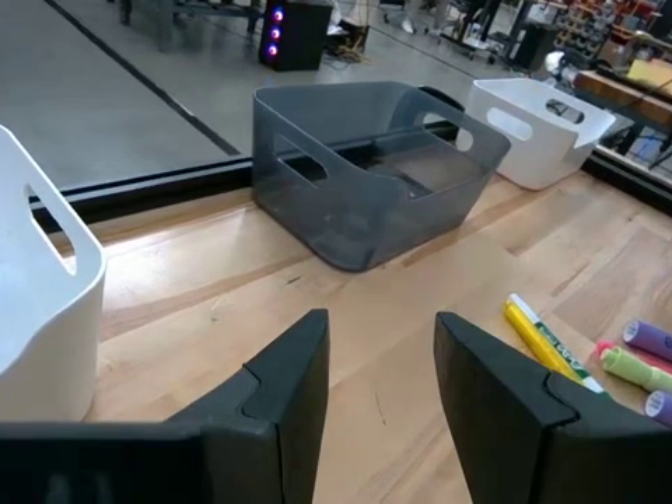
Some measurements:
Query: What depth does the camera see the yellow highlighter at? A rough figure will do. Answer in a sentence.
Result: The z-distance from the camera to the yellow highlighter is 31 centimetres.
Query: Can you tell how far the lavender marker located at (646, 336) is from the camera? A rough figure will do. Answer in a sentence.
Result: The lavender marker located at (646, 336) lies at roughly 33 centimetres from the camera.
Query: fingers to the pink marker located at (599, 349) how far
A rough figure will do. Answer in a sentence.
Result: Right now, the pink marker located at (599, 349) is 28 centimetres from the gripper tips.
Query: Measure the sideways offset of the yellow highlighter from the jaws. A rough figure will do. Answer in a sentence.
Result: The left-right offset of the yellow highlighter with respect to the end effector is 12 centimetres right.
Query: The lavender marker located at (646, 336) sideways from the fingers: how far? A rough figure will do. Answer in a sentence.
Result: The left/right gap between the gripper fingers and the lavender marker located at (646, 336) measures 21 centimetres right.
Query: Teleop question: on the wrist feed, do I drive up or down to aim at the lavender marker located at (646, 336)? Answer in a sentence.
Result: In the wrist camera image, pointing straight at the lavender marker located at (646, 336) requires the gripper to move down.
